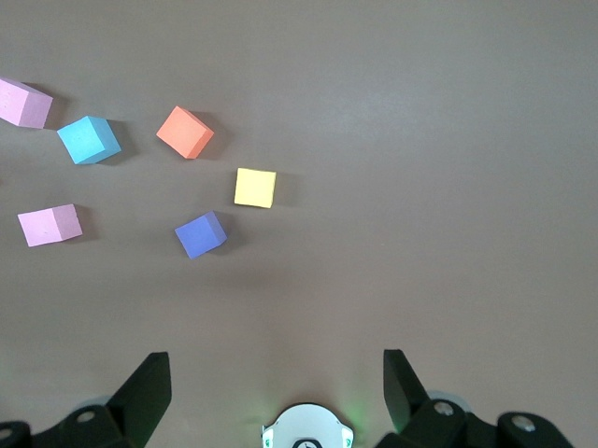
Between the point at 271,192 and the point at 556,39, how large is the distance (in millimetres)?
555

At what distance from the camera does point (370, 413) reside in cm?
75.1

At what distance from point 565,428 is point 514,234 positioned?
44.1 centimetres

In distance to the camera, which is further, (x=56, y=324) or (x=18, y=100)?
(x=56, y=324)

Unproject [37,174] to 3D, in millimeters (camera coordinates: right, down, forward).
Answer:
(-491, -96, 668)

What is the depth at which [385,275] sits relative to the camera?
0.697 m

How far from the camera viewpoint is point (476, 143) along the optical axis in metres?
0.648

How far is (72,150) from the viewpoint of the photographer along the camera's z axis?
1.972ft

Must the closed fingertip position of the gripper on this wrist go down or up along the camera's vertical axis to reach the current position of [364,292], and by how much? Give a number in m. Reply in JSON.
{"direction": "down", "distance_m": 0.071}

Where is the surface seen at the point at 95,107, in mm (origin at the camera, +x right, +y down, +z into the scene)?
(-371, -213, 647)

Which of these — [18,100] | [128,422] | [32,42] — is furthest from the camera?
[32,42]

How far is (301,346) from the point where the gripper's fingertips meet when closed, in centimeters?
59.1

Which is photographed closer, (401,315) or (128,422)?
(128,422)

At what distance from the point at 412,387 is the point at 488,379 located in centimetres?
75.3

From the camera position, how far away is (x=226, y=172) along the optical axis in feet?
2.185

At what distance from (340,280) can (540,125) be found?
45.7 centimetres

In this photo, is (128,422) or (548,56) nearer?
(128,422)

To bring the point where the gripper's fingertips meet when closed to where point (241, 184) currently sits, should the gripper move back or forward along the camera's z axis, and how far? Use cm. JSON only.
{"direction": "forward", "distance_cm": 44.4}

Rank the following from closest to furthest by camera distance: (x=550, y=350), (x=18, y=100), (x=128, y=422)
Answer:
(x=128, y=422) < (x=18, y=100) < (x=550, y=350)

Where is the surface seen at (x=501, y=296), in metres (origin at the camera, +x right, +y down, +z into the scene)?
(0.390, 0.138, 0.700)

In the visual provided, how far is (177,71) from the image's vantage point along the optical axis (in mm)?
635

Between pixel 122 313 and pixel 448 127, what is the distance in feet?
2.351

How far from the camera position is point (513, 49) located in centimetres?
61.9

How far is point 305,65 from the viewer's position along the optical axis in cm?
63.0

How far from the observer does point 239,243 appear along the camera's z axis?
27.16 inches

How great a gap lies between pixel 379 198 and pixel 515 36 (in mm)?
357

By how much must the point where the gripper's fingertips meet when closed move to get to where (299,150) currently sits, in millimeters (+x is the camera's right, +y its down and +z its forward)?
(8, -196, 493)
